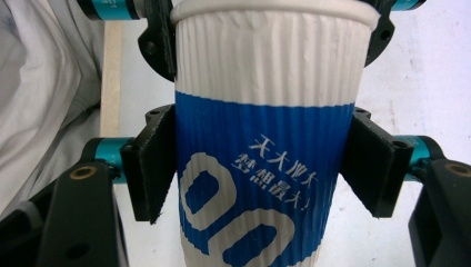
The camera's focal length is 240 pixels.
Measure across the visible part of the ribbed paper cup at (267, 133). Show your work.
Physical span ≈ 5.4 cm
Opposite edges: (177, 133), (347, 133)
Span in the image = 347 − 177 = 170 px
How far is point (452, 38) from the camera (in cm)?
28.1
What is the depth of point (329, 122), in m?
0.066
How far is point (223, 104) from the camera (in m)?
0.060
